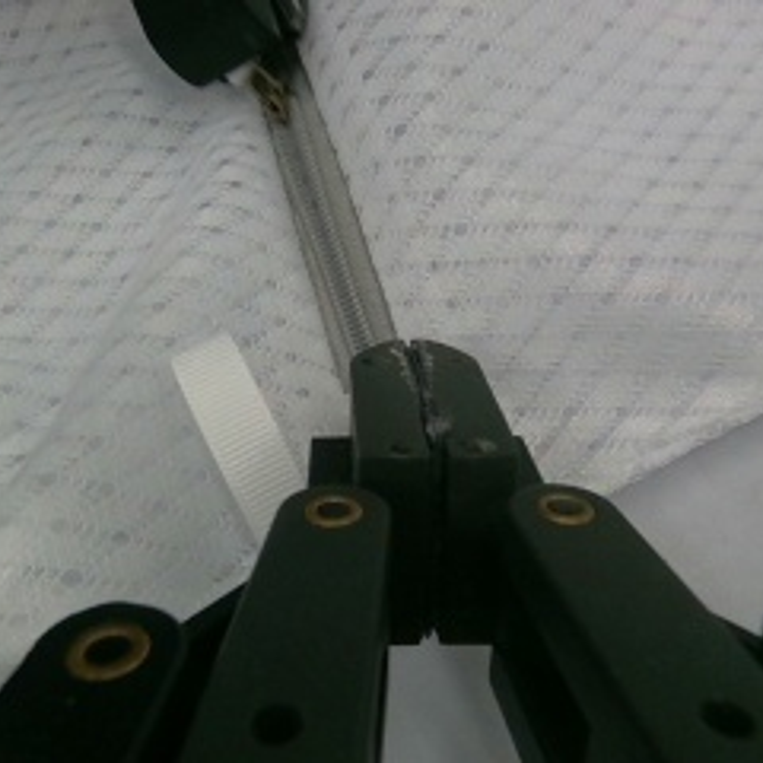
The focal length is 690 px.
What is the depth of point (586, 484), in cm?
9.3
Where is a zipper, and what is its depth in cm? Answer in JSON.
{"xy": [322, 224], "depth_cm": 12.3}
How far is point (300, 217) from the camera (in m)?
0.125
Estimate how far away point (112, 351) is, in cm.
11.2
